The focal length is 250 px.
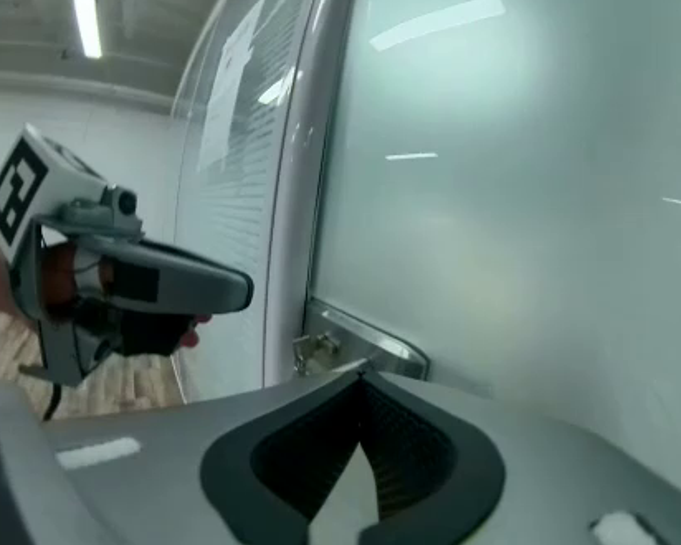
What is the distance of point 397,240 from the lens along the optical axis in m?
0.225

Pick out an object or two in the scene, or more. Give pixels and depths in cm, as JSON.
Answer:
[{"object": "handle", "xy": [364, 345], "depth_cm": 24.6}]

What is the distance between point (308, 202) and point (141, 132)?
4989 millimetres

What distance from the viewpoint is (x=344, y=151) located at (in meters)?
0.266

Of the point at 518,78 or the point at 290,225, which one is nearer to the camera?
the point at 518,78

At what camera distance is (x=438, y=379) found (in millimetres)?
202

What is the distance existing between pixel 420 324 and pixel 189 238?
2.943 feet

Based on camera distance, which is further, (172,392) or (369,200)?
(172,392)

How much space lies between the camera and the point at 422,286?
209mm

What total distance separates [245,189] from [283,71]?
19.5cm

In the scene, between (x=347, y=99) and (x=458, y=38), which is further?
(x=347, y=99)

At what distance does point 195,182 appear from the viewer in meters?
0.745

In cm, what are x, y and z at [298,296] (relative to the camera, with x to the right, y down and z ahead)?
(-5.2, 3.0, 30.9)

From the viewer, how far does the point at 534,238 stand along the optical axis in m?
0.139

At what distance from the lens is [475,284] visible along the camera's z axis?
174 millimetres

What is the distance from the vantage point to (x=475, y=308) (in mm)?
175

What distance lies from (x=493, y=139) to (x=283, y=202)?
224 mm

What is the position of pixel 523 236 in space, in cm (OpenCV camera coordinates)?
(12.5, -2.3, 14.4)
